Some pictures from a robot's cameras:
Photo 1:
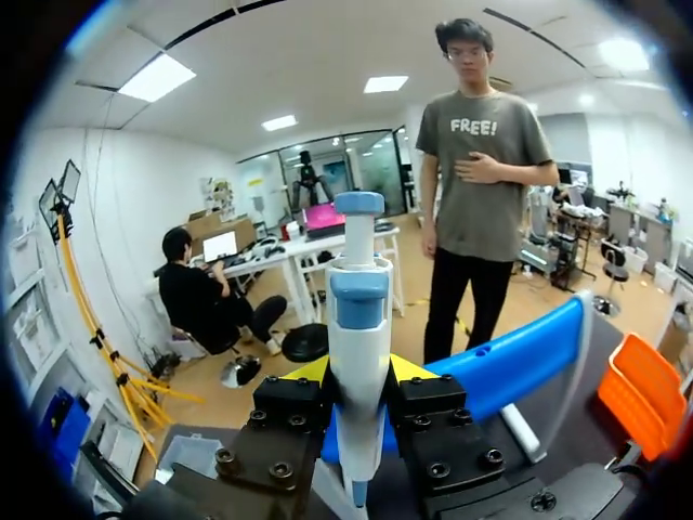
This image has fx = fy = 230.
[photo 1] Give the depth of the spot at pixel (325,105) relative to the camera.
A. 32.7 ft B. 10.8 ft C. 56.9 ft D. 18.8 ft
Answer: B
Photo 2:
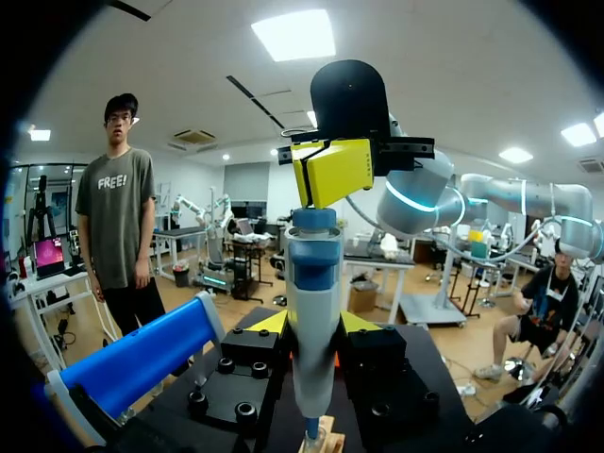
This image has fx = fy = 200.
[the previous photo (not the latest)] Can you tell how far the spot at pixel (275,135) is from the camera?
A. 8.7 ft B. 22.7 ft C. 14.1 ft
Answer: C
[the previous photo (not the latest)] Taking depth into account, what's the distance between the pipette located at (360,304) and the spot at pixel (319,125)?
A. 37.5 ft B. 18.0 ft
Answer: B
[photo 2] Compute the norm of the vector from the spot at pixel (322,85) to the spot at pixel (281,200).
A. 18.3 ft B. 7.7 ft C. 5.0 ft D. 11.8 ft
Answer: A
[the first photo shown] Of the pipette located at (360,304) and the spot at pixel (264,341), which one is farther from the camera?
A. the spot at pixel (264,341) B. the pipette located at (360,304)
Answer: A
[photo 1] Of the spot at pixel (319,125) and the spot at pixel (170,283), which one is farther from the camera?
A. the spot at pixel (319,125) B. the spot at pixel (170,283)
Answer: A
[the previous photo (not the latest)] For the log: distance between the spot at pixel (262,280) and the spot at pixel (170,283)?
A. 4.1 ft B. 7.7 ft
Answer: B
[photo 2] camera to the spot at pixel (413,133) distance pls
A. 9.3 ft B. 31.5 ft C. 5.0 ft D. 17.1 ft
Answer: A
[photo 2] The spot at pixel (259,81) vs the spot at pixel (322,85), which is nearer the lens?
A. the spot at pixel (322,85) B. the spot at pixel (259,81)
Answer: A
